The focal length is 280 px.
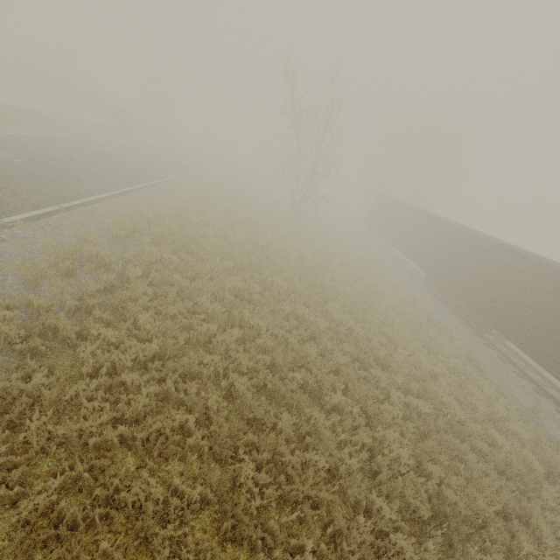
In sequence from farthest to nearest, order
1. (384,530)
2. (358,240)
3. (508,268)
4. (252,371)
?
(358,240), (508,268), (252,371), (384,530)

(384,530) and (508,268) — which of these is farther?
(508,268)

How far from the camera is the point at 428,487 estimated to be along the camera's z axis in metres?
6.11

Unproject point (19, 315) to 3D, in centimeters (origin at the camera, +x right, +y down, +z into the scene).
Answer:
(-549, 75, 590)

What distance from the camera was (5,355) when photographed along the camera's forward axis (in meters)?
5.11

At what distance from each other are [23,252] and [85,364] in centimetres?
462

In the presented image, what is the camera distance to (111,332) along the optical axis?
6.05 m

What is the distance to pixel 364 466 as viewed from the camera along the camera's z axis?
598 cm

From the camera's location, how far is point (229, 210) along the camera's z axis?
62.2 ft

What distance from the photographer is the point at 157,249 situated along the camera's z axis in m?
9.88

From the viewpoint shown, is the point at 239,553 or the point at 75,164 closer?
the point at 239,553

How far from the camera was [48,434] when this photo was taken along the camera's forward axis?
14.4ft

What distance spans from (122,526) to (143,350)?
3.17m

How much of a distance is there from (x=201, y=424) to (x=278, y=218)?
20227 mm

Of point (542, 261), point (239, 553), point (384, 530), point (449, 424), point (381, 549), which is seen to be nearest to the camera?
point (239, 553)

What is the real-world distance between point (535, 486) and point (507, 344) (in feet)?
39.3

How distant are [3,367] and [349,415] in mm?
7241

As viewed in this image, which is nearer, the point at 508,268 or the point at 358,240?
the point at 508,268

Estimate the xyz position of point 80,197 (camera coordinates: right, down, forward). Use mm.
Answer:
(-8365, -3475, 11766)

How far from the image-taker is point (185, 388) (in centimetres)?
601

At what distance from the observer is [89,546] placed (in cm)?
358
